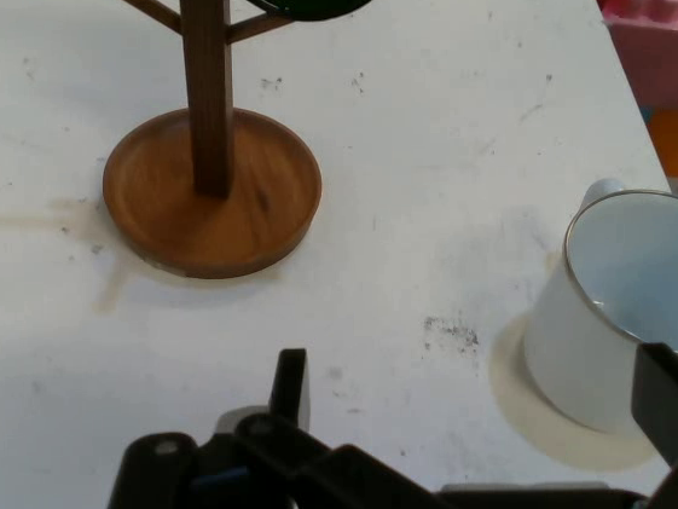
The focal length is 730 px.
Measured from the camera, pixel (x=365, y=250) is 50.0 cm away.
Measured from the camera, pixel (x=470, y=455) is 41.4 cm away.
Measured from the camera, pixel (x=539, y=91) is 62.0 cm away.
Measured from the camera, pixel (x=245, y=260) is 47.1 cm away.
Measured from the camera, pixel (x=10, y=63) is 59.6 cm away.
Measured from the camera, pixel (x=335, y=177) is 54.2 cm away.
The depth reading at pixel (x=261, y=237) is 48.3 cm.
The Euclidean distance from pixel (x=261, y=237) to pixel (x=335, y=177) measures 9.0 cm.
